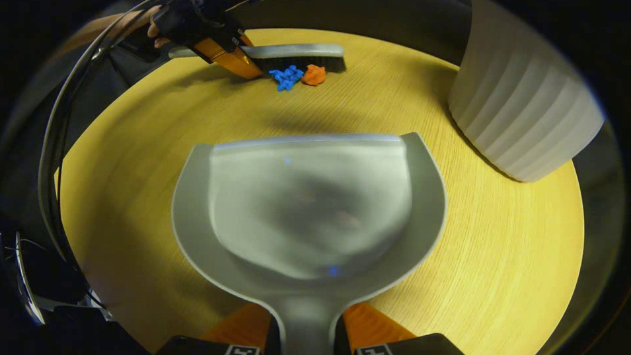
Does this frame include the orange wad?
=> yes
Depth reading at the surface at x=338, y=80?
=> 28.0 cm
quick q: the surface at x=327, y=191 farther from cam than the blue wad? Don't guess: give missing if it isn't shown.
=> no
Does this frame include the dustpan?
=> yes
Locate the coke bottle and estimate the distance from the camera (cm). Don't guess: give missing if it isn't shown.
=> missing
